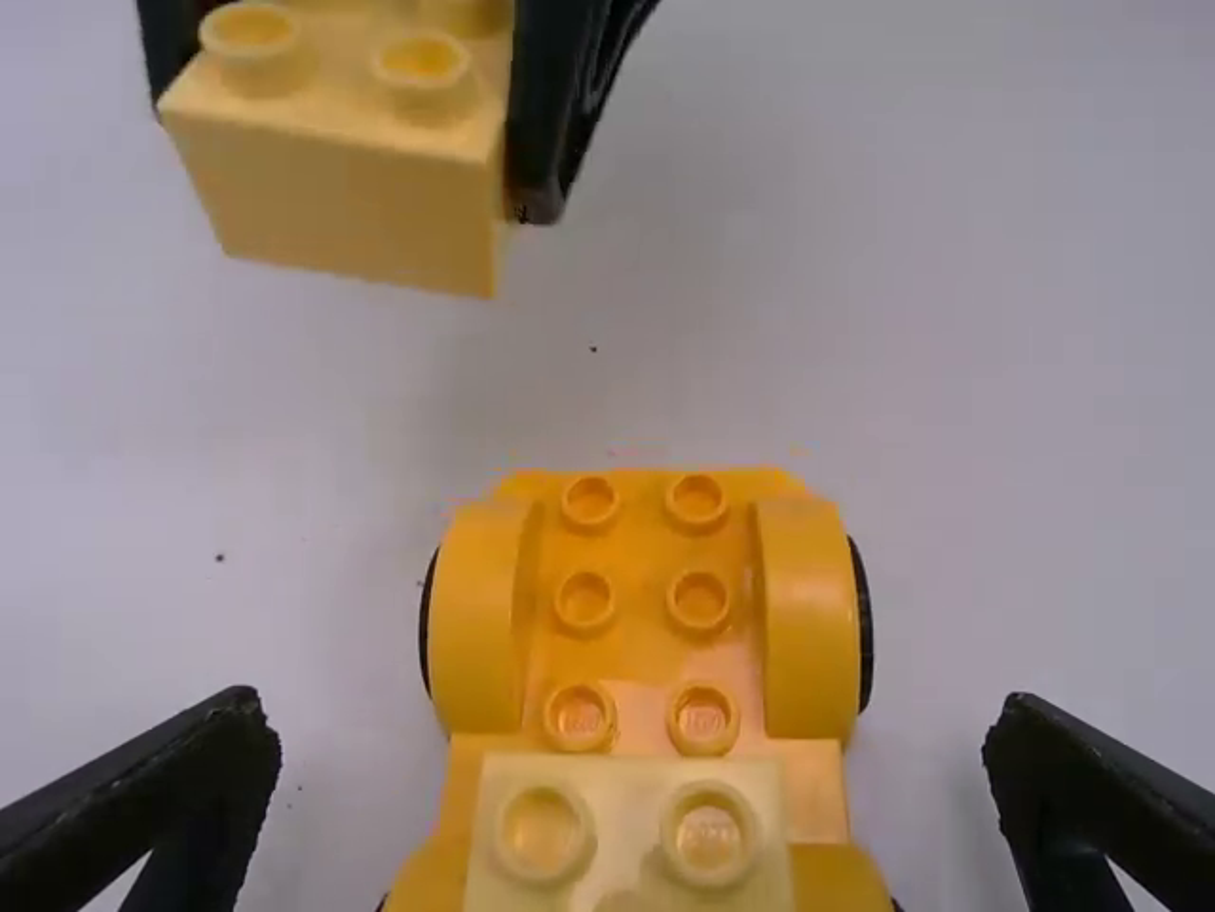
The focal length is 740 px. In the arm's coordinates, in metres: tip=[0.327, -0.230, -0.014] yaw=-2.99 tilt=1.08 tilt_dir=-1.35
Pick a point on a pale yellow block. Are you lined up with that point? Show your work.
Pale yellow block: pixel (625, 836)
Going straight down, the gripper lands at: (627, 732)
Error right in the image: about 0.003 m
Error up in the image: about -0.016 m
Image right, in the arm's axes = (cos(yaw), sin(yaw)) = (cos(-2.99), sin(-2.99)) = (-0.989, -0.151)
Image up, in the arm's axes = (-sin(yaw), cos(yaw)) = (0.151, -0.989)
Move = error right * image right + error up * image up = 0.003 * (-0.989, -0.151) + (-0.016) * (0.151, -0.989) = (-0.005, 0.015) m
Goal = tip + move = (0.327, -0.230) + (-0.005, 0.015) = (0.322, -0.215) m
Length of the move = sqrt((-0.005)^2 + 0.015^2) = 0.016 m
Lined up (within 0.02 m)? 0.016 < 0.02, so yes
